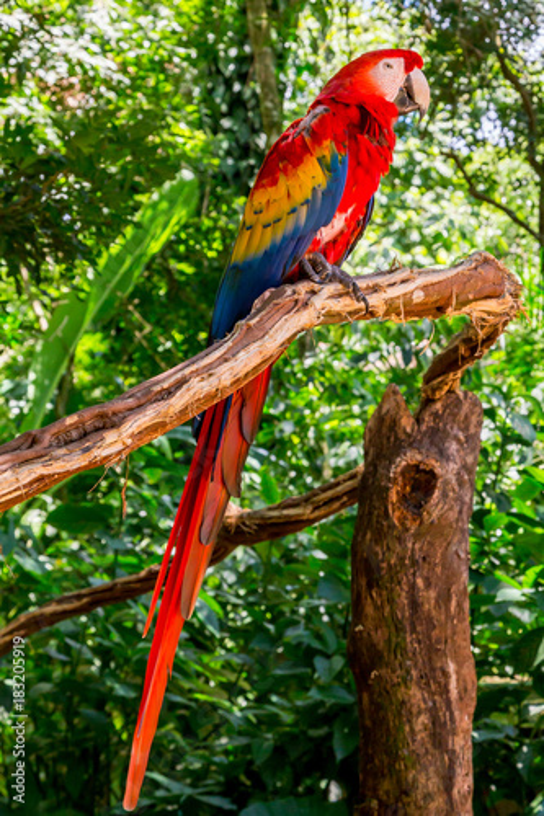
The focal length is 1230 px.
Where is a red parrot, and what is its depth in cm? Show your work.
Position in the image: (273, 252)
Edges: (129, 807), (371, 56)
Size in the image = sqrt((371 - 129)**2 + (807 - 56)**2) = 789 px
Real size ~ 82.0 cm
Depth = focal length * real size / size in the image = 1230 * 82.0 / 789 = 127.8 cm
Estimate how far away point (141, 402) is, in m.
0.944
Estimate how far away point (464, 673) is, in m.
1.253
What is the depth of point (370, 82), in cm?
130.1
